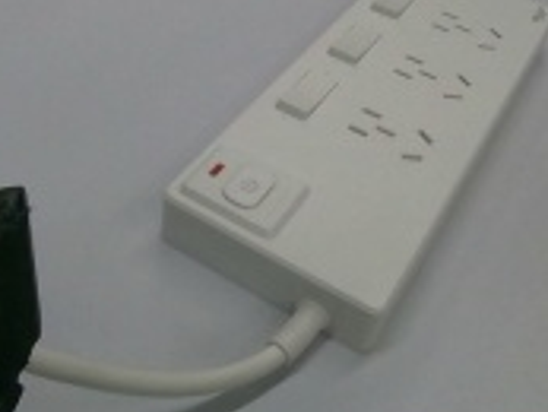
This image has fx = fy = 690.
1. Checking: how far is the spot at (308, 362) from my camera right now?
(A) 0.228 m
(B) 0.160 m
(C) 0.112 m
A
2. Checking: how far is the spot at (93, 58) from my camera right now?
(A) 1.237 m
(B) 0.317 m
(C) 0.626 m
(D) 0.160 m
B
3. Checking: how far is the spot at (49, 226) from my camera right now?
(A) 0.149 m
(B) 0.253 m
B
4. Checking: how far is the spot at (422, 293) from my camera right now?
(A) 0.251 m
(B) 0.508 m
A
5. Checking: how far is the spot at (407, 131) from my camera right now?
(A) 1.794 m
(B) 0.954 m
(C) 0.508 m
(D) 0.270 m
D
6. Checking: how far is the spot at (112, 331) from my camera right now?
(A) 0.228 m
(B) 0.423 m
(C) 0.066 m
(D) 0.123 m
A
